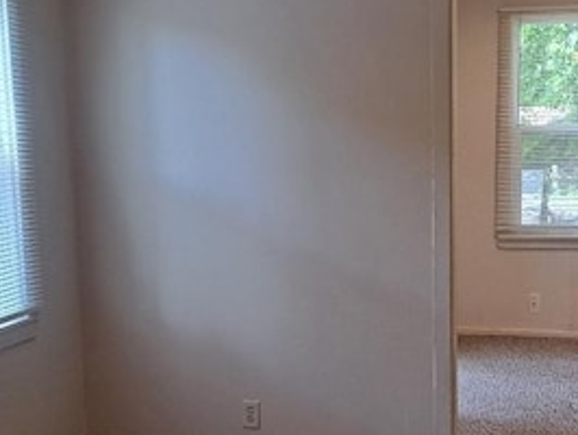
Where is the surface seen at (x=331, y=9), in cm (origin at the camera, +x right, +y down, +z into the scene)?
(18, -84, 369)

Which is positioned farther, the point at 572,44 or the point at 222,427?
the point at 572,44

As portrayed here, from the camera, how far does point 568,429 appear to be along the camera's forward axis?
411 cm

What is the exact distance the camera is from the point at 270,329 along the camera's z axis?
3.91 meters

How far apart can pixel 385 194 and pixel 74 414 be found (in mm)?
1707

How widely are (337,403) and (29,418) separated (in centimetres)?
125

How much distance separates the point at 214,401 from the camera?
4031 millimetres

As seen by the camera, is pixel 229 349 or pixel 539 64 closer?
pixel 229 349

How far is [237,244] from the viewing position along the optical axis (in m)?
3.91

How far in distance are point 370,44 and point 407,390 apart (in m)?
1.44

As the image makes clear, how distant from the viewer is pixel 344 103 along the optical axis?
371 centimetres

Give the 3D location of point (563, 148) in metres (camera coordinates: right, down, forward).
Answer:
(1.77, -0.44, 5.66)

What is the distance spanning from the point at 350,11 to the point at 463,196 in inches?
101

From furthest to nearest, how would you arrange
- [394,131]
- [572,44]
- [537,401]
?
[572,44], [537,401], [394,131]

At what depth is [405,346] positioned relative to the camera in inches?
147

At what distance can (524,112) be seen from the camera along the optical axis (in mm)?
5713

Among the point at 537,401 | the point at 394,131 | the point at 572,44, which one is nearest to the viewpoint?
the point at 394,131

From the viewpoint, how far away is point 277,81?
378 centimetres

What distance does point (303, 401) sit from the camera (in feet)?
12.8

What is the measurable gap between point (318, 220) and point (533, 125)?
2479 mm

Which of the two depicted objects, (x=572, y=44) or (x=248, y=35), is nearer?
(x=248, y=35)

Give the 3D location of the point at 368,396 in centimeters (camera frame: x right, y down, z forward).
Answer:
(34, 76, 381)

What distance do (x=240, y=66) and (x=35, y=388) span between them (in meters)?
1.57
